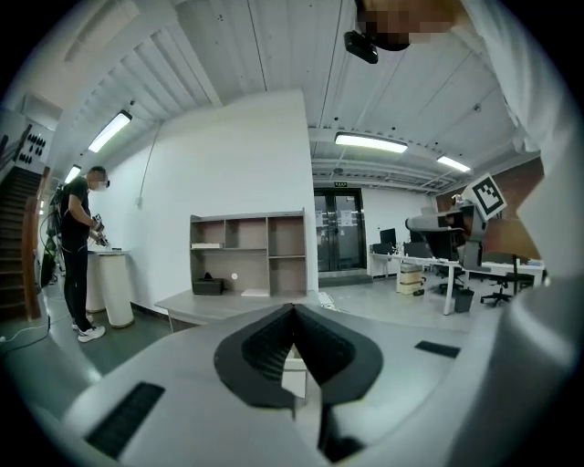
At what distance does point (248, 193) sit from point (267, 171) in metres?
0.259

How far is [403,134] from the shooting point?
1.822 meters

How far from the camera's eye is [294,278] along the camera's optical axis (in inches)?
40.62

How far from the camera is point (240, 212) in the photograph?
43.18 inches

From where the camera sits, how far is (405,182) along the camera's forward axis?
343.5cm

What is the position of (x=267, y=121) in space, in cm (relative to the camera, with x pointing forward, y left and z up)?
(117.5, 24.8, 114.5)

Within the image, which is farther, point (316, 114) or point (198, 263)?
point (316, 114)

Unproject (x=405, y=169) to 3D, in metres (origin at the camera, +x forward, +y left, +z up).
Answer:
(2.673, -2.823, 1.599)

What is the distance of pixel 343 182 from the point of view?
3.140 m

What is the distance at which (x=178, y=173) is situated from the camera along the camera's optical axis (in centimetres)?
115.3

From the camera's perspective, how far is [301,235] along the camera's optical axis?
41.88 inches

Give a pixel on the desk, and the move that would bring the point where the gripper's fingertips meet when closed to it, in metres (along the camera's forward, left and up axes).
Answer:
(229, 306), offset (0.617, 0.381, -0.382)

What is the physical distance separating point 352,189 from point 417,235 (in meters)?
2.433

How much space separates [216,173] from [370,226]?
12.994 ft

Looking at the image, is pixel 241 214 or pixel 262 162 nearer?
pixel 241 214

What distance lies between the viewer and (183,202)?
3.679 feet

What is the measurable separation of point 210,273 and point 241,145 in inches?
47.59

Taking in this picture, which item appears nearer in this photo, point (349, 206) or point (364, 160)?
point (364, 160)
